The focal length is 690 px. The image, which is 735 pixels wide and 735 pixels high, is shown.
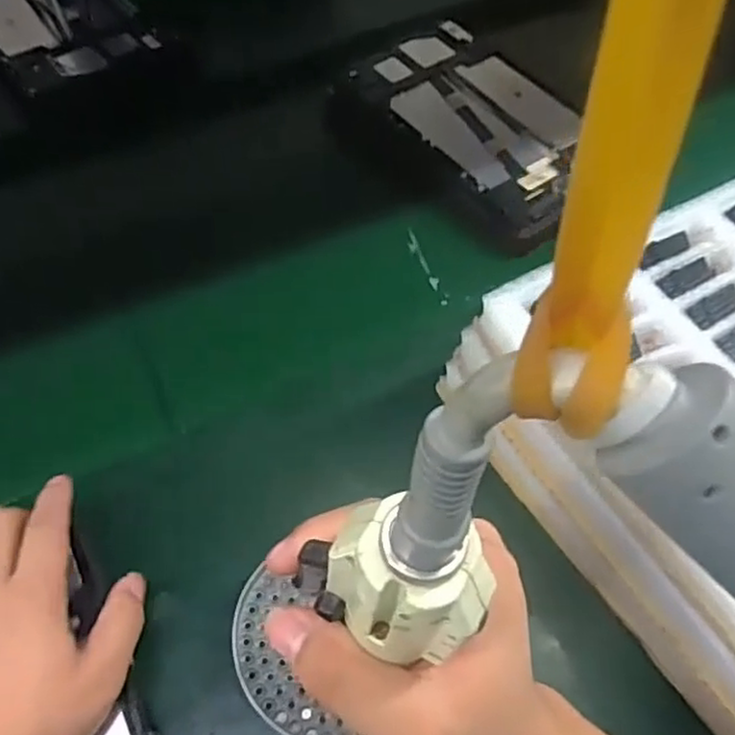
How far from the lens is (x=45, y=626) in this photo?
0.30m

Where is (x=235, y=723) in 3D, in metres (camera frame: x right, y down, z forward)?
(-0.070, 0.188, 0.344)

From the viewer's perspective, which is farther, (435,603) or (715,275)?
(715,275)

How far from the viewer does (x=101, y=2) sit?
0.68m

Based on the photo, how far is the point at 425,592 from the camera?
0.524ft

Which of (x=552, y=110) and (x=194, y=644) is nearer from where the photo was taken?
(x=194, y=644)

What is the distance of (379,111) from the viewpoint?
600mm

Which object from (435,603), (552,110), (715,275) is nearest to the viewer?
(435,603)

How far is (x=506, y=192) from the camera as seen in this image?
1.845ft

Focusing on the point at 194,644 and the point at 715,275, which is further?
the point at 715,275

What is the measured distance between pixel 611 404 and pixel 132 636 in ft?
1.04

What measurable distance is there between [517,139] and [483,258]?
125 millimetres

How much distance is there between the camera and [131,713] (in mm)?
322

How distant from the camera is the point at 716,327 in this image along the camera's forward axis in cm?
40.8

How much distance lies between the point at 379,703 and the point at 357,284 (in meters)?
0.38

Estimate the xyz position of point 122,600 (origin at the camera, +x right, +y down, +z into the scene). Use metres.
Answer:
(-0.129, 0.123, 0.342)

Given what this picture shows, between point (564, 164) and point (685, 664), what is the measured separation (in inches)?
15.22

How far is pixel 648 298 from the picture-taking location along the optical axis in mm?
411

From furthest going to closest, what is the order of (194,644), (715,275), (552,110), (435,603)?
(552,110)
(715,275)
(194,644)
(435,603)

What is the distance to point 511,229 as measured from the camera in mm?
546

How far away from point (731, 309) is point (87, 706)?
40.6 centimetres

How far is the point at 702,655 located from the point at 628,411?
0.32 metres

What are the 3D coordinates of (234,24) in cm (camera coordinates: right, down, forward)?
(-17.4, -43.4, 91.2)
